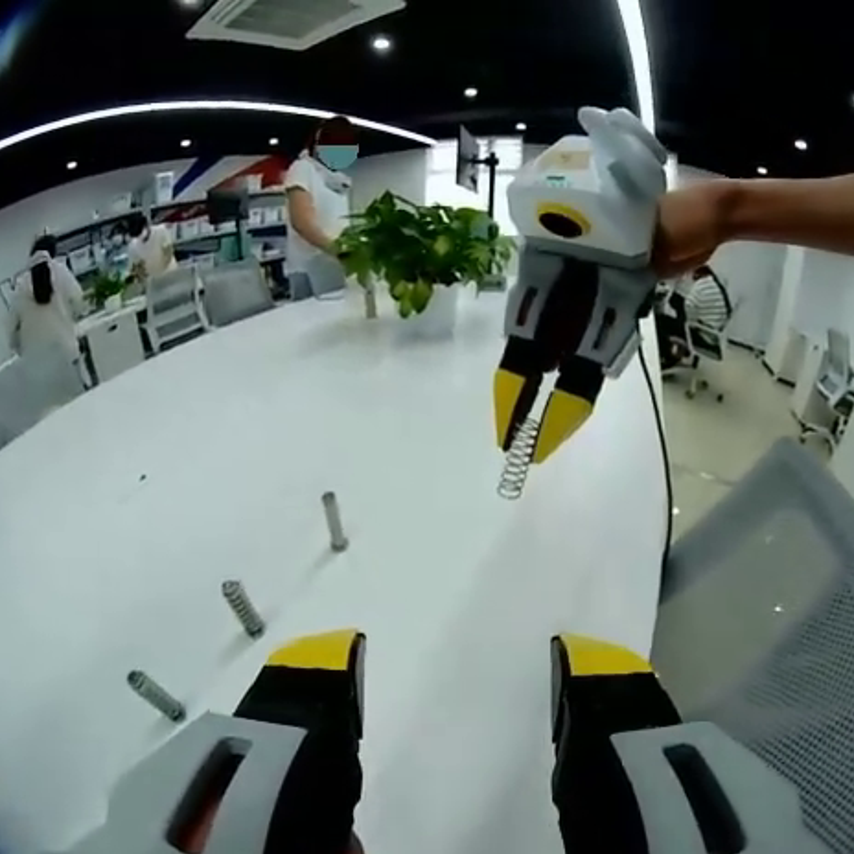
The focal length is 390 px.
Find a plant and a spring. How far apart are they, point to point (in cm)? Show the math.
Plant: pixel (403, 243), depth ≈ 68.0 cm
Spring: pixel (521, 450), depth ≈ 23.4 cm
Difference across the image ≈ 44.9 cm
Depth difference = 68.0 - 23.4 = 44.6 cm
Straight-line distance = sqrt(difference across the image^2 + depth difference^2) = sqrt(44.9^2 + 44.6^2) = 63.3 cm
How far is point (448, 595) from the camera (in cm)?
29.2
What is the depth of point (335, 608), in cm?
27.3
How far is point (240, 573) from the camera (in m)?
0.288
